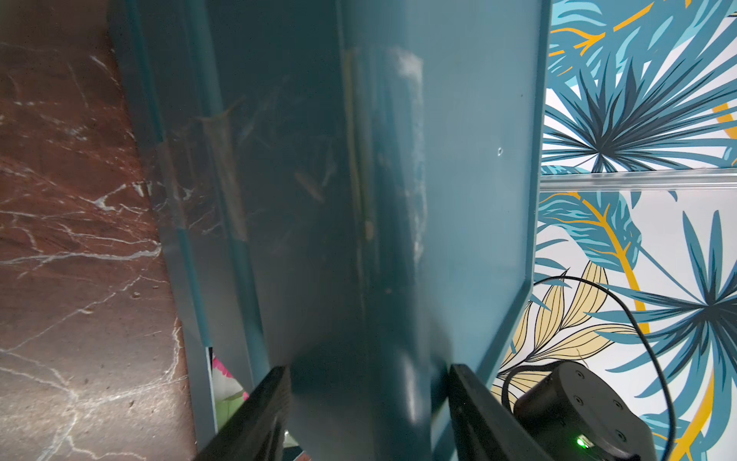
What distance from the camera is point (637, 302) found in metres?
0.566

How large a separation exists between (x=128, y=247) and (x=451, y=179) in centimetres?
23.2

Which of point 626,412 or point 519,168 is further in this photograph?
point 626,412

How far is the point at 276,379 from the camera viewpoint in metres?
0.084

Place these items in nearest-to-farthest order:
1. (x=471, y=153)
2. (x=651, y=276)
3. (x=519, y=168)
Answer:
(x=471, y=153), (x=519, y=168), (x=651, y=276)

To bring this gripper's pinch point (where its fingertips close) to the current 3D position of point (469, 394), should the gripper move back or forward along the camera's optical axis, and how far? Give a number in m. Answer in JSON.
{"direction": "back", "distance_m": 0.018}

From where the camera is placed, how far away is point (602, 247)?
2.071ft

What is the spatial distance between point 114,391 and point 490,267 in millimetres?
272

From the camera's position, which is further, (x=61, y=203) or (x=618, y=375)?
(x=618, y=375)

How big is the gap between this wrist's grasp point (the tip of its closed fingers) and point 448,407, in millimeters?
30

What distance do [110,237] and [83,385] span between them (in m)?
0.097

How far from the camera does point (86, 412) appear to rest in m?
0.180

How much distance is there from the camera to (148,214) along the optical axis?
19.7 centimetres

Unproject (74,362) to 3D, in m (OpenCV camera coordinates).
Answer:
(-0.199, 0.085, 0.174)

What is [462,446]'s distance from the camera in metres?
0.085

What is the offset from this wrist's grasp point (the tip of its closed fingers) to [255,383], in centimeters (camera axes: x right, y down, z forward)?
(-4.9, 1.3, 1.8)

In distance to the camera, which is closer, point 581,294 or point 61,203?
point 61,203

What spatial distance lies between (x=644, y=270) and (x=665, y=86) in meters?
0.367

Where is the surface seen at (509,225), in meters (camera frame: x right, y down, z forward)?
(0.072, -0.002, 0.131)

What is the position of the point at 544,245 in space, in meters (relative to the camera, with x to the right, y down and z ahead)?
(0.487, 0.042, 0.705)

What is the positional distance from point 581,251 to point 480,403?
0.774 metres

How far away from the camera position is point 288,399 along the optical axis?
0.093 m

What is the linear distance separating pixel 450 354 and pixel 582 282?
2.448 ft

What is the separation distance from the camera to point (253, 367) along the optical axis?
11.2 centimetres

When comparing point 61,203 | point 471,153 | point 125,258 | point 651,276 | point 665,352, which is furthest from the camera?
point 651,276

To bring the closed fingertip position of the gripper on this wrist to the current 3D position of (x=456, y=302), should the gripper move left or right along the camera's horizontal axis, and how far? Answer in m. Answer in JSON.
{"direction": "right", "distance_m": 0.031}

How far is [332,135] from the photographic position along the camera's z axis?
55mm
